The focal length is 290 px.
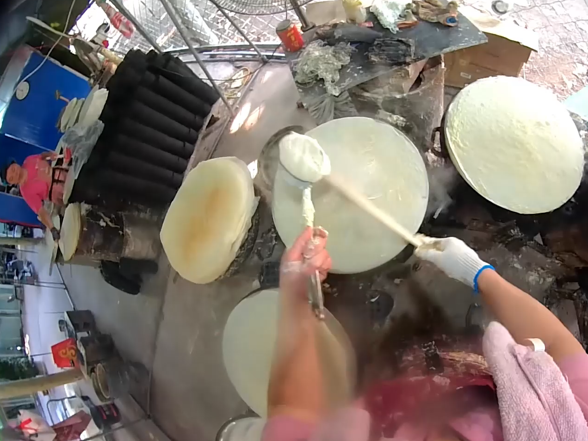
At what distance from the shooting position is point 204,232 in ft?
2.81

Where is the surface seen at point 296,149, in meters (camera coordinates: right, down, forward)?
(0.001, -0.135, 0.537)

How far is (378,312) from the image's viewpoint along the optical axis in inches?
32.07

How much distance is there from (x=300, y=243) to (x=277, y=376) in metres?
0.22

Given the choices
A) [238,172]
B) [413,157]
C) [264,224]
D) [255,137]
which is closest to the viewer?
[413,157]

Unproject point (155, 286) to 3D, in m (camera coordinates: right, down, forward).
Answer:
(-1.166, 0.489, 2.100)

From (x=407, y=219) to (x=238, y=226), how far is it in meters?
0.44

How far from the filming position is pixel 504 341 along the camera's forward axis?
0.26m

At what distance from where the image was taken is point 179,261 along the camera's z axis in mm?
905

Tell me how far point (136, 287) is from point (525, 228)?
8.913ft

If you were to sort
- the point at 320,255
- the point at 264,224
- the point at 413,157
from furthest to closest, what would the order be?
the point at 264,224 → the point at 413,157 → the point at 320,255

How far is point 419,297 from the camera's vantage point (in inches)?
49.85

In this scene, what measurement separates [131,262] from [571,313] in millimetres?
2930

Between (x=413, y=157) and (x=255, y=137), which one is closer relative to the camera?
(x=413, y=157)

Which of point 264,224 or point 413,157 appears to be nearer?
point 413,157

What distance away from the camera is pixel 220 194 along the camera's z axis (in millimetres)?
845

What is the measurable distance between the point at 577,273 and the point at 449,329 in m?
0.71

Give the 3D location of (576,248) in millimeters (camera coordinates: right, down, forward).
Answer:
(908, 72, 583)

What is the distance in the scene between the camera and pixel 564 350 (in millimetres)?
216

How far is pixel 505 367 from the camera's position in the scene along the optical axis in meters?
0.21

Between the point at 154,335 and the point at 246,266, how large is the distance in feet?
5.45

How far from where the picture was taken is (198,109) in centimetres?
166.5

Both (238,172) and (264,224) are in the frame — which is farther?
(264,224)
